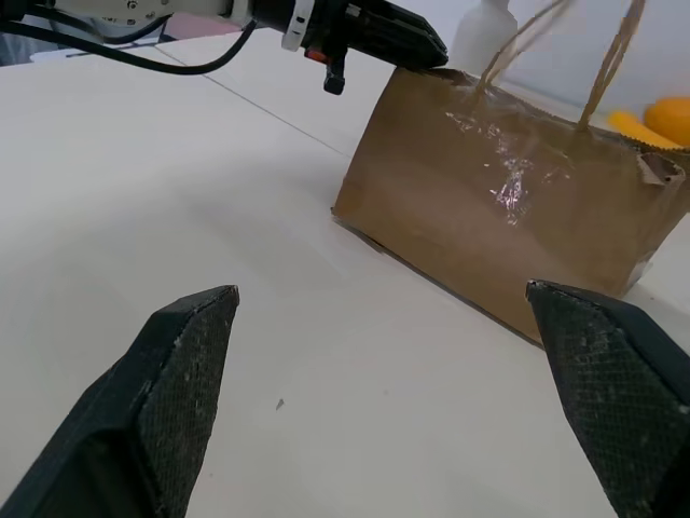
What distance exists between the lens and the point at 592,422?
76 mm

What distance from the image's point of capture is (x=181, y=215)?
340 mm

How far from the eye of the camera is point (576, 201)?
0.867 ft

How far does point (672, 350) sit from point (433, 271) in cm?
25.2

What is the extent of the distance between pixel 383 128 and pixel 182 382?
0.28 meters

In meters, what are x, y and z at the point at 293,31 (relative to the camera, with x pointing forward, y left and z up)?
(0.281, 0.031, 0.151)

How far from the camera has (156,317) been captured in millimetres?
76

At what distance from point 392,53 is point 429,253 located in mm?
144

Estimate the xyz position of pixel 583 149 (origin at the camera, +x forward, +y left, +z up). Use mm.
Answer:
(258, -150, 67)

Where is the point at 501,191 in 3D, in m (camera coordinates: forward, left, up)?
(0.285, -0.109, 0.045)

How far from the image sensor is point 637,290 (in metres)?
0.33

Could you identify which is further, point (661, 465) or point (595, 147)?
point (595, 147)

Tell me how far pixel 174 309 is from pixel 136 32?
263mm

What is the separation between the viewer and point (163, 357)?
0.217 feet

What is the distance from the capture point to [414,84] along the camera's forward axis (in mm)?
305

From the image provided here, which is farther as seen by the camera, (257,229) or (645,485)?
(257,229)

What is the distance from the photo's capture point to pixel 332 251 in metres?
0.33

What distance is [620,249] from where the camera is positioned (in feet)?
0.85

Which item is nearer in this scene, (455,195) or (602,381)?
(602,381)

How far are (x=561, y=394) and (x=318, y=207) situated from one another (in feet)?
0.98

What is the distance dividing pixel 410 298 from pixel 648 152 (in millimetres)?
166
